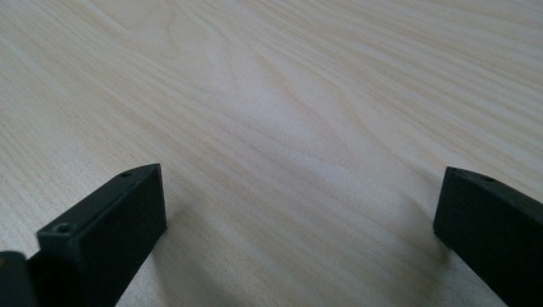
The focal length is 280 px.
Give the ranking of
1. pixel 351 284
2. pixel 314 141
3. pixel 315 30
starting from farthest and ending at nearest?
pixel 315 30, pixel 314 141, pixel 351 284

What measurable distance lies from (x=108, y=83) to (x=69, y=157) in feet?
0.123

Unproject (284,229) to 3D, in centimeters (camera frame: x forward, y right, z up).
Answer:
(9.5, 0.5, -2.6)

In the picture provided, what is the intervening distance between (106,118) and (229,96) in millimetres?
52

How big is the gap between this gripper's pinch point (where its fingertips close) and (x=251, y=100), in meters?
0.035

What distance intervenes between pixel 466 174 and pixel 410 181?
30 millimetres

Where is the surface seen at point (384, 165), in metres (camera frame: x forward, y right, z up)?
(0.106, 0.043, -0.005)

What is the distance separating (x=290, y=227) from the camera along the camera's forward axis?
0.095m

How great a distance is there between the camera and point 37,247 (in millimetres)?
91

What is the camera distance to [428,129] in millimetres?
113

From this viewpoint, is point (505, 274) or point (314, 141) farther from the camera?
point (314, 141)

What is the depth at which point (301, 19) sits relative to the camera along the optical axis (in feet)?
0.473

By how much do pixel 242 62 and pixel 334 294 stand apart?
10.3cm

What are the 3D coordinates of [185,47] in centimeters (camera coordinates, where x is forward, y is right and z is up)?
(13.5, -4.2, 5.1)

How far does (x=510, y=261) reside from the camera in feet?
0.198

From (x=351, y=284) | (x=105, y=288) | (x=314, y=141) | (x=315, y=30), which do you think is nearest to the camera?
(x=105, y=288)

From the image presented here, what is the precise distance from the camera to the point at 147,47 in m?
0.135

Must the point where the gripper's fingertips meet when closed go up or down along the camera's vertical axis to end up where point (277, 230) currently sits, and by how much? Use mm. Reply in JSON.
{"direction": "down", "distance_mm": 20}

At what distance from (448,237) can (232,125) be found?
85mm

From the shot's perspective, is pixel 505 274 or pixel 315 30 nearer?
pixel 505 274

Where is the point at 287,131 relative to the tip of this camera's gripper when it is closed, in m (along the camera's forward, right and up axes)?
(0.001, -0.002, 0.016)

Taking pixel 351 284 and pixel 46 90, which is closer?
pixel 351 284

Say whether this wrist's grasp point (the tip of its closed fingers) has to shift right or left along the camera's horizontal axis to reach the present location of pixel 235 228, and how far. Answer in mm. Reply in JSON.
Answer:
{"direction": "left", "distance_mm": 21}

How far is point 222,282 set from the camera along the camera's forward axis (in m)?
0.087

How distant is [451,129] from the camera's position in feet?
0.372

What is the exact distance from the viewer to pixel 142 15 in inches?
5.75

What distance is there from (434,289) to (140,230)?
0.292 feet
